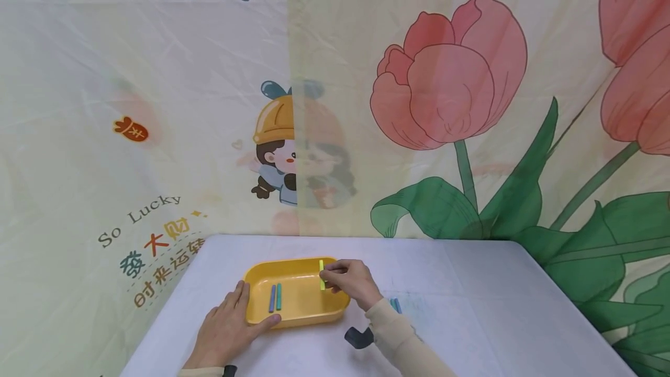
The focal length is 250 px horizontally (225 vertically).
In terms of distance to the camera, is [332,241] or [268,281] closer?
[268,281]

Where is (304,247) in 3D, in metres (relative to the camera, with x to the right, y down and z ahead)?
(-0.100, 0.207, 0.773)

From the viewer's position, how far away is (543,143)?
1.864ft

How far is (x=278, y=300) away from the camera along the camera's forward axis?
0.590 metres

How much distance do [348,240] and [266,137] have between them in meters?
0.437

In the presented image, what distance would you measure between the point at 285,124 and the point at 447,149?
382mm

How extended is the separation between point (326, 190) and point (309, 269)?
251mm

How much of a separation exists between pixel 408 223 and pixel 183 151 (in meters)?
0.641

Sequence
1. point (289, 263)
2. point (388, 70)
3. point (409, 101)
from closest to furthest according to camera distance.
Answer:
point (388, 70) < point (409, 101) < point (289, 263)

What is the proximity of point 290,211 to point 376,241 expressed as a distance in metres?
0.296

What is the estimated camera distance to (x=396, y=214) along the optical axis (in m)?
0.726

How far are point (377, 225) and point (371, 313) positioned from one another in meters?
0.350

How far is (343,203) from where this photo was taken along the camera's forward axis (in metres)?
0.686

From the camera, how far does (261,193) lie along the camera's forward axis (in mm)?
686

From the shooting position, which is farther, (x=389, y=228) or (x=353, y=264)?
(x=389, y=228)

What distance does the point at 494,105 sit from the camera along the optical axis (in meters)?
0.499

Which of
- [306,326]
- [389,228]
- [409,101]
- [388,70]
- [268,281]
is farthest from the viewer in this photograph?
[389,228]

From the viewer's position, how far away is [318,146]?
569 millimetres

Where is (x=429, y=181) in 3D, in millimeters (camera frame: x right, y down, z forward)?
(241, -19, 643)

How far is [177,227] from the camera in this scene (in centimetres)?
70.7

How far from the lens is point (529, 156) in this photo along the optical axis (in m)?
0.586

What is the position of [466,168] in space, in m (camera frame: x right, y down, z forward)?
(0.318, -0.054, 0.606)

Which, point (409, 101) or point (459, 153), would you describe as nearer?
point (409, 101)
